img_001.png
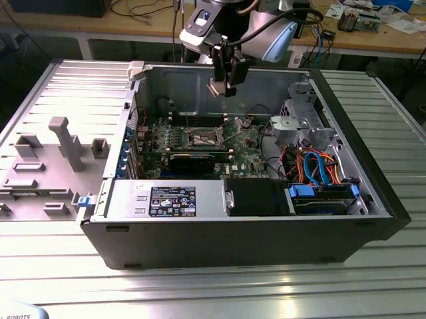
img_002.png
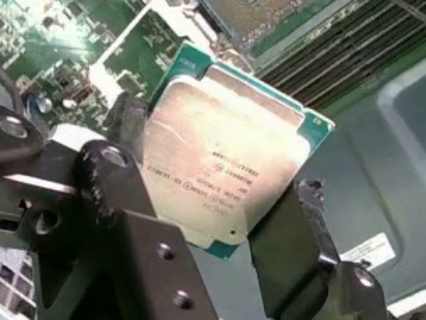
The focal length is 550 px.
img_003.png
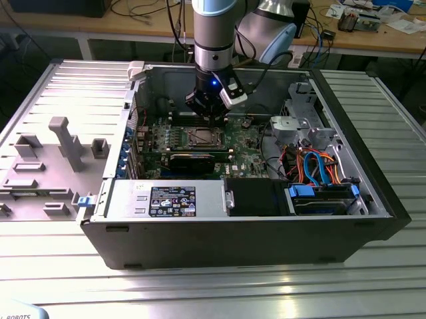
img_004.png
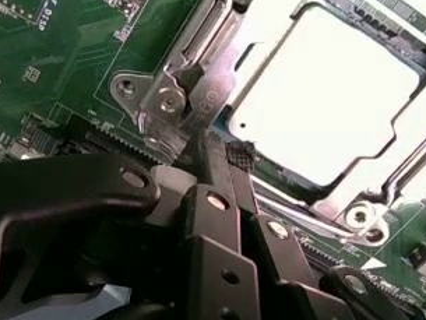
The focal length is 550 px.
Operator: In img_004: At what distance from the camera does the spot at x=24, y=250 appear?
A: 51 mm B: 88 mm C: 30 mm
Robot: B
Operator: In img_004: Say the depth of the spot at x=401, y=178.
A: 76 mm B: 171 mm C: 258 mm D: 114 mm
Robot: B
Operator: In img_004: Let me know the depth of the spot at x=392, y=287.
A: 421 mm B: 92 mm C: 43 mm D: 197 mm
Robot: D
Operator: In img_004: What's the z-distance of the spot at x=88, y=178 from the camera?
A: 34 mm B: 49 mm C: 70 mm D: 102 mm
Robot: D
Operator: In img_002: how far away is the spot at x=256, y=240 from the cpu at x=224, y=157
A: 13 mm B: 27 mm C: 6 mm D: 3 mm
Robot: B
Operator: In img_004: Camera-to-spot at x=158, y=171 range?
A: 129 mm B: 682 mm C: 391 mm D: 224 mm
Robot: A
